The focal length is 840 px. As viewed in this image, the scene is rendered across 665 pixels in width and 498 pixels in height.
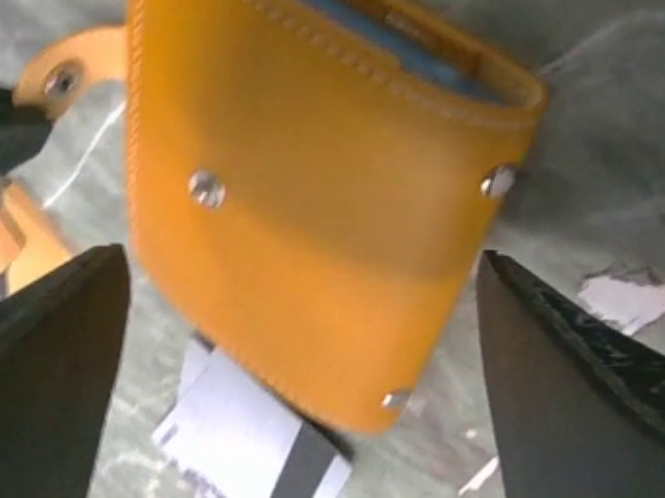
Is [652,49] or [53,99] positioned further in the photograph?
[53,99]

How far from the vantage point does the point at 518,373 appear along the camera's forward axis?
12.0cm

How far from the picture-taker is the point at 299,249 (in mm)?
170

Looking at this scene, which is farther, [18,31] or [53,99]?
[18,31]

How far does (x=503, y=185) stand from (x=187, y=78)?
2.62 inches

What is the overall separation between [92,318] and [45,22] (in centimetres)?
12.7

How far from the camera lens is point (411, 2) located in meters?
0.143

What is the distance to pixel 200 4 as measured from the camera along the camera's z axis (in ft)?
0.495

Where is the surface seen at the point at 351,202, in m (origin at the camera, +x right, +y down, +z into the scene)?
(0.004, -0.009, 0.153)

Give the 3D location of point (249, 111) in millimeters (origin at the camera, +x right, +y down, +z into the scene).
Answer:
(-16, -26, 157)

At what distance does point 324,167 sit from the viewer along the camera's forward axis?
0.500 feet

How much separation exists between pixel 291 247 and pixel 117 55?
68 mm

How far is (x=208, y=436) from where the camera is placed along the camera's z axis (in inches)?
11.67

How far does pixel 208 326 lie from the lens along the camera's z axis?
8.35 inches

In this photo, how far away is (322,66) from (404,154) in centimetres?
2.0

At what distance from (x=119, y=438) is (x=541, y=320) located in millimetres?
299

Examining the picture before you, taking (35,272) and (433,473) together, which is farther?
(35,272)

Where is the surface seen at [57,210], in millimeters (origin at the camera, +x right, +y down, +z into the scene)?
(-94, -14, 286)

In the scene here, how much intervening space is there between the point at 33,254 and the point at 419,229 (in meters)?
0.207

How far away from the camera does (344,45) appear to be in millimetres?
137

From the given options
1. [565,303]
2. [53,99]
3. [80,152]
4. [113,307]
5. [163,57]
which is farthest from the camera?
[80,152]

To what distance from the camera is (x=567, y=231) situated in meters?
0.151

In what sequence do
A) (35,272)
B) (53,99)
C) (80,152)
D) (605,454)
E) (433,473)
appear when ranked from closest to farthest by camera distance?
(605,454), (53,99), (433,473), (80,152), (35,272)
